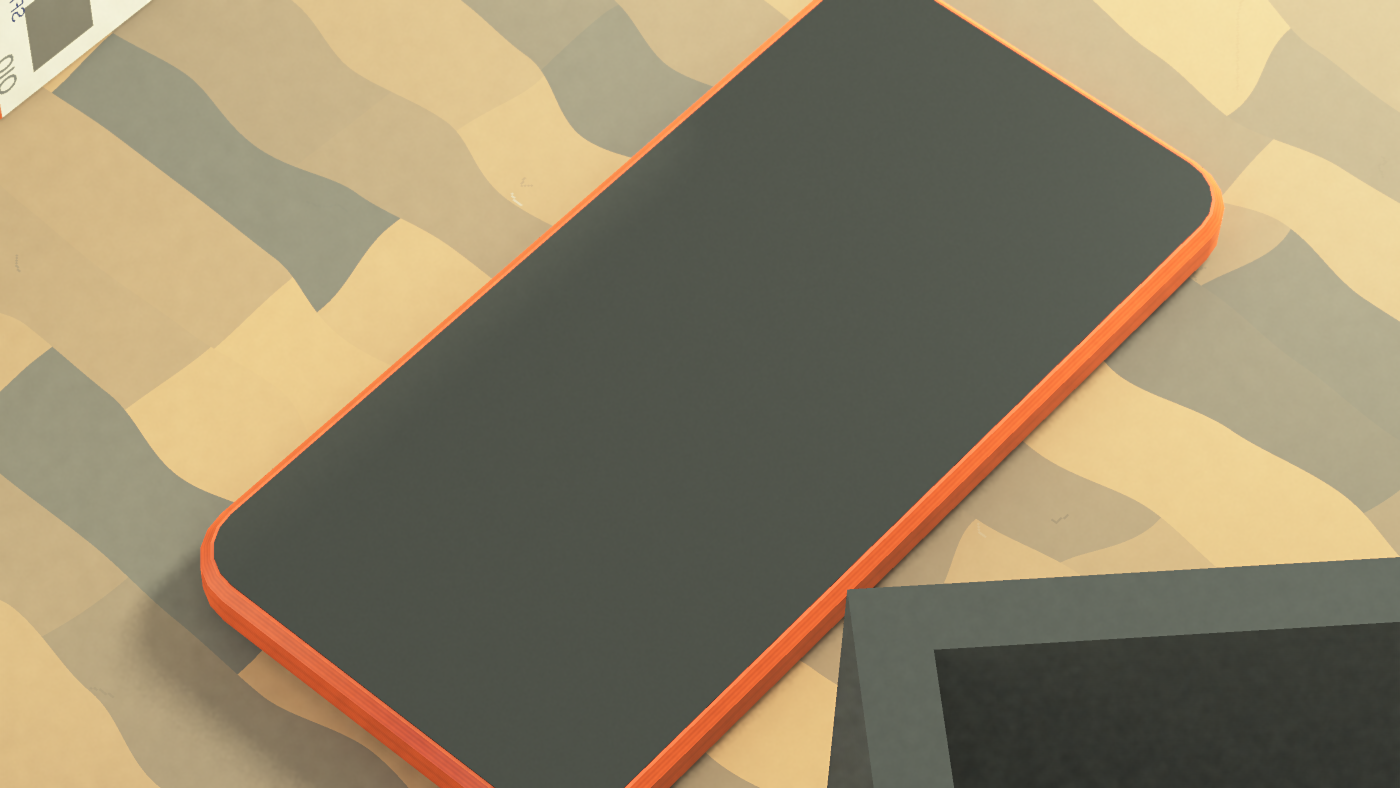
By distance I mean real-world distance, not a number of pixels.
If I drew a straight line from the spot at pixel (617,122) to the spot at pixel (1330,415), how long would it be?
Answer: about 0.117 meters
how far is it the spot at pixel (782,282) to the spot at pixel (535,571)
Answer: about 0.062 meters
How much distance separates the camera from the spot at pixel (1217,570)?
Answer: about 0.489 meters
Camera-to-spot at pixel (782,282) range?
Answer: about 0.598 meters
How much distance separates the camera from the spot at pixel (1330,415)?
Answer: about 0.597 meters
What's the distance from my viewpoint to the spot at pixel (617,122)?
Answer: about 0.627 meters
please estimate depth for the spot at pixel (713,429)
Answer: about 0.582 meters
